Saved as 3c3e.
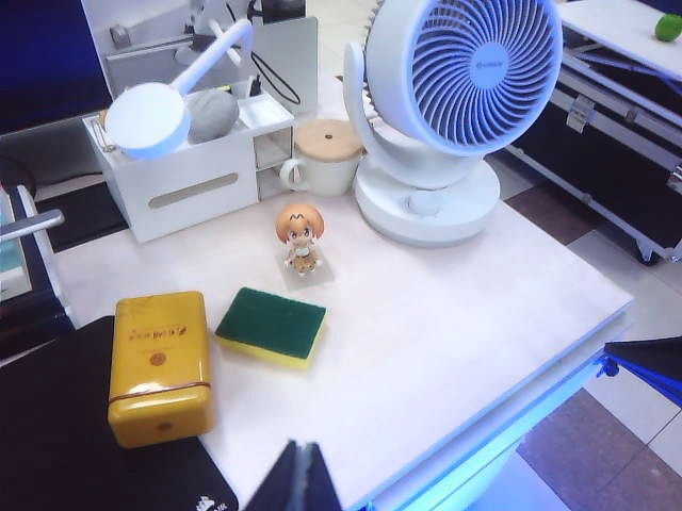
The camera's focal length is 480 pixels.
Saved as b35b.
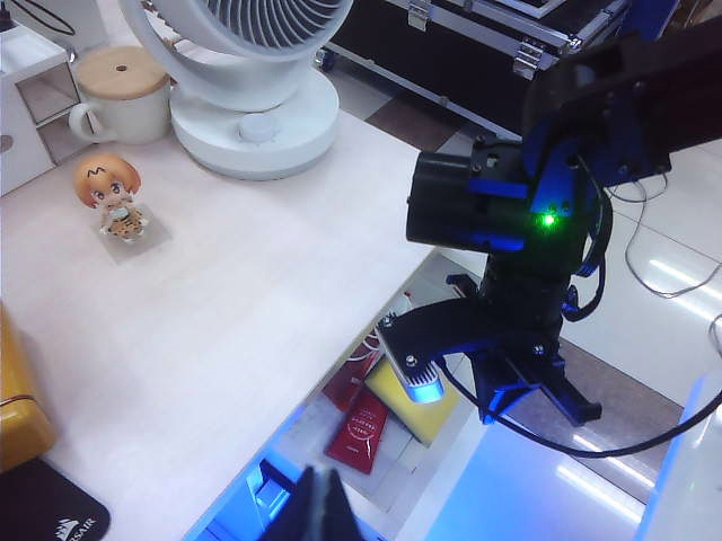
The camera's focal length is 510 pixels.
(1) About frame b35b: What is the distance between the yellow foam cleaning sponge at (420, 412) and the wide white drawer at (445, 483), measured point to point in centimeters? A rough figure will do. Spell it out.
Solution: Fifteen centimetres
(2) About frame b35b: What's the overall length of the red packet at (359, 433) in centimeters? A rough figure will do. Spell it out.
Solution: Eight centimetres
